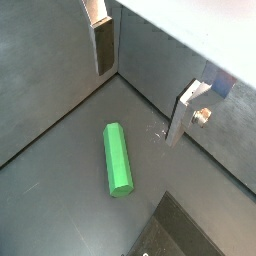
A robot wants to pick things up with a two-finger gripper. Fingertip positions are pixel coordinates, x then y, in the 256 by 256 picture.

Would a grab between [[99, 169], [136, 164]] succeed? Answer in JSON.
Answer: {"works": true}

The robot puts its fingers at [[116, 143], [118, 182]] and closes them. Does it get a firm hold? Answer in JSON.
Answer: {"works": false, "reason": "too_narrow"}

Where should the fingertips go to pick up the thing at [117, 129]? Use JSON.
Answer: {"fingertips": [[101, 165], [133, 158]]}

